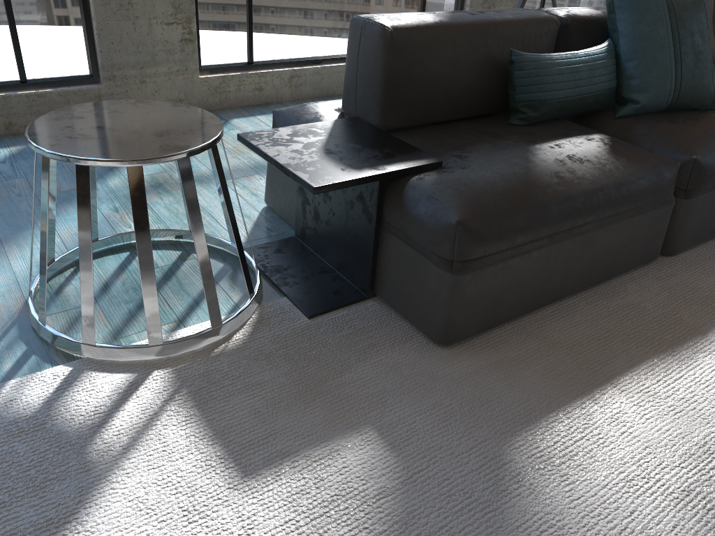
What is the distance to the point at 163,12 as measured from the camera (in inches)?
112

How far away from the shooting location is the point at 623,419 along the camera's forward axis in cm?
142

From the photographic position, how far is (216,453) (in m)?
1.26

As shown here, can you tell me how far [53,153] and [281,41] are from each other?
2.23 meters

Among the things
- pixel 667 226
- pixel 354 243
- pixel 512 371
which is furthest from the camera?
pixel 667 226

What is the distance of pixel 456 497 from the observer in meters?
1.20

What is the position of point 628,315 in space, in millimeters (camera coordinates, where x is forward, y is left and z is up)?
(1796, -785, -137)

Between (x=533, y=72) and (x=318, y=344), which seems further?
(x=533, y=72)

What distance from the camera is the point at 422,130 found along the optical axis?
6.48 ft

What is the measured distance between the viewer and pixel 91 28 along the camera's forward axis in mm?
2738

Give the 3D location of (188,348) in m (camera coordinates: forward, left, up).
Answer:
(1.52, 0.41, -0.20)

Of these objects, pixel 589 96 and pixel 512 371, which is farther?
pixel 589 96

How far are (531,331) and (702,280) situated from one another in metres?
0.72

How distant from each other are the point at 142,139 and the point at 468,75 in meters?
1.07

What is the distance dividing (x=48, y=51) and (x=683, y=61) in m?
2.57

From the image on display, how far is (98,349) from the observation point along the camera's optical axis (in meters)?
1.46

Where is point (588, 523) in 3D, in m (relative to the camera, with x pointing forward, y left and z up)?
(1.17, -0.44, -0.48)

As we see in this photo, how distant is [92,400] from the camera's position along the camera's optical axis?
136 centimetres

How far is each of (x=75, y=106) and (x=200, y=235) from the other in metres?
0.50

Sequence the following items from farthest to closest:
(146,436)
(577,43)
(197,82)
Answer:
(197,82) → (577,43) → (146,436)

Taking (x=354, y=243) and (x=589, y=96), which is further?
(x=589, y=96)

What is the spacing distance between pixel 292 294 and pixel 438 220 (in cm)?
50

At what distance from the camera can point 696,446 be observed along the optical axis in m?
1.36
